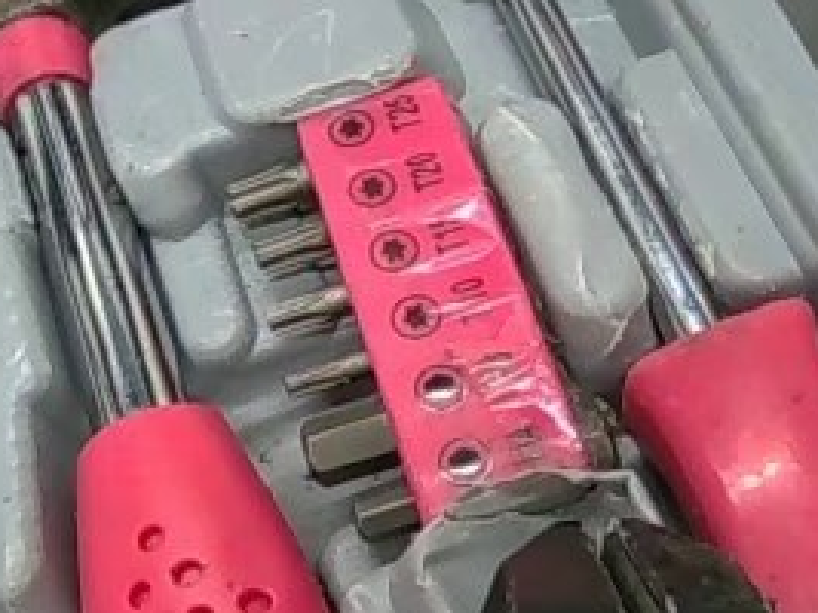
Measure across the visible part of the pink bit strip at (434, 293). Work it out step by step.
Actual span ≈ 1.4 cm
Edge pixels: (359, 321), (515, 265)
Span in pixels = √((515 − 359)² + (321 − 265)²) = 166 px
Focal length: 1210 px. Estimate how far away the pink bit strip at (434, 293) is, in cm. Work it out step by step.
Distance from the camera = focal length × actual span ÷ span in pixels = 1210 × 1.4 ÷ 166 = 10.2 cm
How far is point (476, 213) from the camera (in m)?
0.107
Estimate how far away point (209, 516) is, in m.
0.101
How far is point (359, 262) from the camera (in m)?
0.106
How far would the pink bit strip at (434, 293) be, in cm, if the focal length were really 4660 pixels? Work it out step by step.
Distance from the camera = focal length × actual span ÷ span in pixels = 4660 × 1.4 ÷ 166 = 39.3 cm
